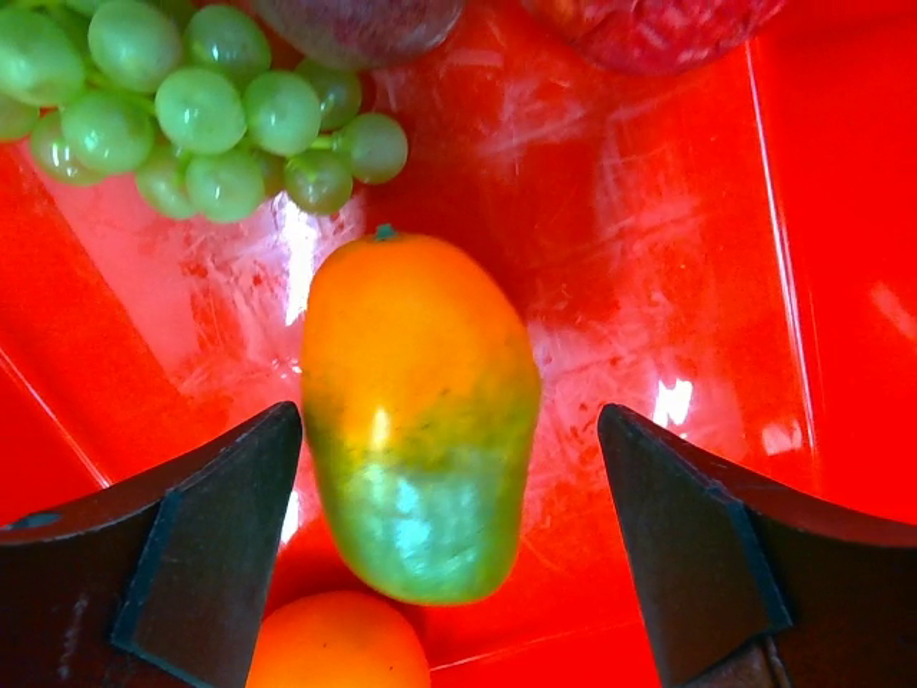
Rebuilding this photo as paper cutout layers, should the orange at (341, 638) be placed in front of the red fruit at (346, 35)?
No
In the camera view, which side of the orange at (341, 638), right or left, faces away from the gripper?
Left
